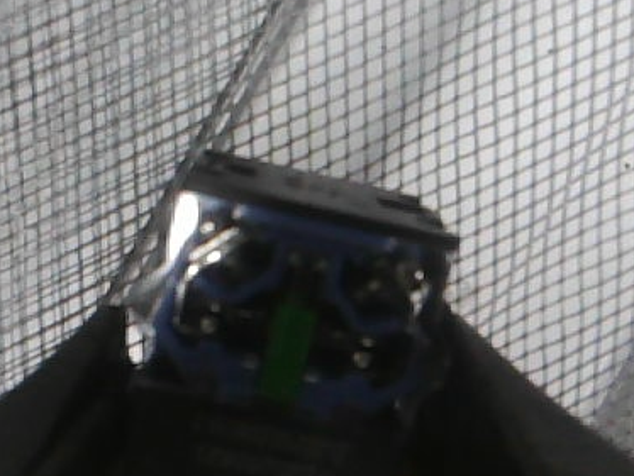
1. Is pixel (599, 243) less than 54 cm from the camera? Answer yes or no.
yes
2. What's the camera's distance to pixel (151, 375) in cm? Tell me briefly.
Approximately 10.8 cm.
3. Order pixel (507, 392) and pixel (473, 178) by distance to the camera: which is closest? Tell me briefly.
Pixel (507, 392).
4. How far into the scene is pixel (444, 356), counting from the camera in cm? Tell me briefly.
I'd say 11.0 cm.
5. What's the distance from my viewpoint to pixel (129, 326) in cm? Tell me briefly.
It's 11.9 cm away.
6. What's the range from the camera to pixel (141, 60) in cm? Tell me briefly.
Roughly 22.7 cm.
7. Distance, pixel (151, 375) to pixel (507, 392) in cm? Tell me briefly.
Roughly 4.4 cm.
